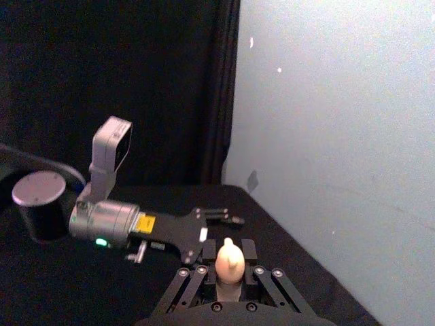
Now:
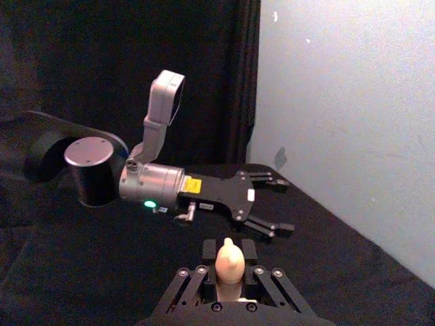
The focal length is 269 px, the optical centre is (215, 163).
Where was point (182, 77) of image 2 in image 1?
[129, 125]
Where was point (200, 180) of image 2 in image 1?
[153, 218]
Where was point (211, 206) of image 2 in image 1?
[163, 246]
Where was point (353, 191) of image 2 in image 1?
[316, 221]
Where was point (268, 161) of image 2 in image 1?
[241, 182]
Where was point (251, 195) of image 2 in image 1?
[204, 235]
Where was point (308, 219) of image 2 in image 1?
[271, 248]
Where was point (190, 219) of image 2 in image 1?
[139, 260]
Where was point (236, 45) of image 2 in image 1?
[214, 66]
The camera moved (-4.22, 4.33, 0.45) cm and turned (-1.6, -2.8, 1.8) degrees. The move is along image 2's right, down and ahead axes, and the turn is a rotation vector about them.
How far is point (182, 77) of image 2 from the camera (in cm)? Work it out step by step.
Match in image 1: (129, 125)
Lens distortion: small
Without the rotation = (129, 125) rotated by (1.6, 2.8, -1.8) degrees = (142, 120)
Parallax in y = 120 − 77 = 43 px
Pixels from centre = 120 − 163 = -43 px
Depth = (focal length × move down − pixels from centre × move ahead) / parallax = (269 × 4.33 − (-43) × 0.45) / 43 = (1164.77 − (-19.35)) / 43 = 1184.12 / 43 = 27.5 cm
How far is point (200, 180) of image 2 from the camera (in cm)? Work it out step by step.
Match in image 1: (153, 218)
Lens distortion: small
Without the rotation = (153, 218) rotated by (1.6, 2.8, -1.8) degrees = (169, 211)
Parallax in x = 169 − 200 = -31 px
Pixels from centre = 169 − 215 = -46 px
Depth = (focal length × move right − pixels from centre × move ahead) / parallax = (269 × (-4.22) − (-46) × 0.45) / (-31) = (-1135.18 − (-20.7)) / (-31) = -1114.48 / (-31) = 36.0 cm
